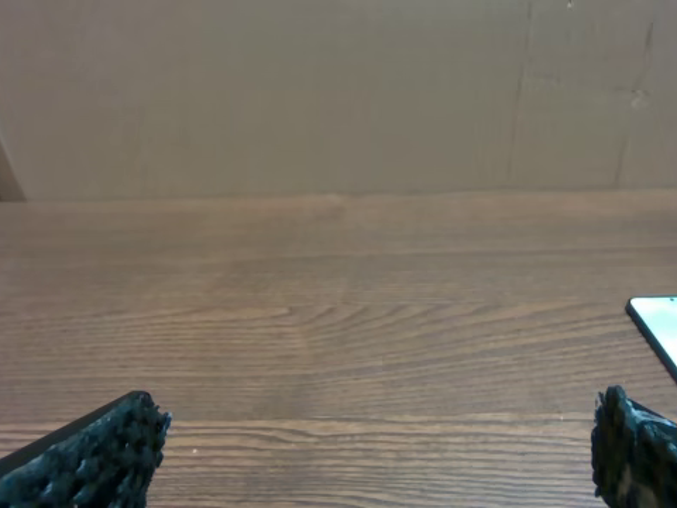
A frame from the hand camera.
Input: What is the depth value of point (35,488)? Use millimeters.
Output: 69 millimeters
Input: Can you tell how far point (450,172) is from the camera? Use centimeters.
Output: 60.0 centimeters
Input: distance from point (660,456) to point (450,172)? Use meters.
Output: 0.557 meters
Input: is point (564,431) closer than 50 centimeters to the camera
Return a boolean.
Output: true
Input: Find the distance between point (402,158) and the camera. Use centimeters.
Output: 59.9 centimeters
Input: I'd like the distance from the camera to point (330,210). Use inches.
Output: 22.7 inches
